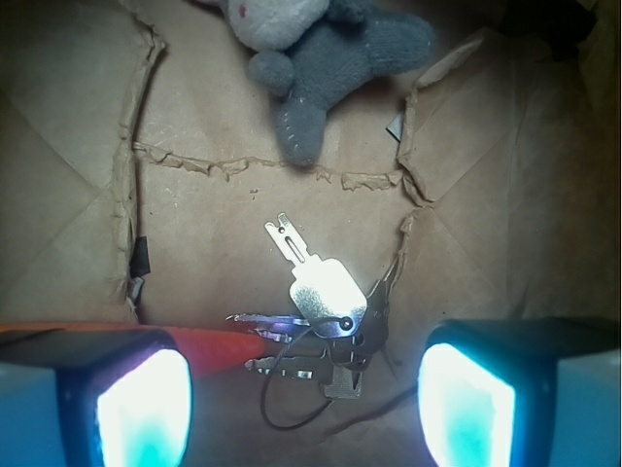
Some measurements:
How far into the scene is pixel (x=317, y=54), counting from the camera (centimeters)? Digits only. 9.3
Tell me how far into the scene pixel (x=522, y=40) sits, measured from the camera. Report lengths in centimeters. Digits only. 11.9
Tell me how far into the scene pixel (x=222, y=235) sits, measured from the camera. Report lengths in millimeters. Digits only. 120
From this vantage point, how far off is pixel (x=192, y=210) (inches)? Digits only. 4.6
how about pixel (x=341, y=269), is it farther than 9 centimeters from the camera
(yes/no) yes
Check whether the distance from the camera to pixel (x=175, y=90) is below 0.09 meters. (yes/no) no
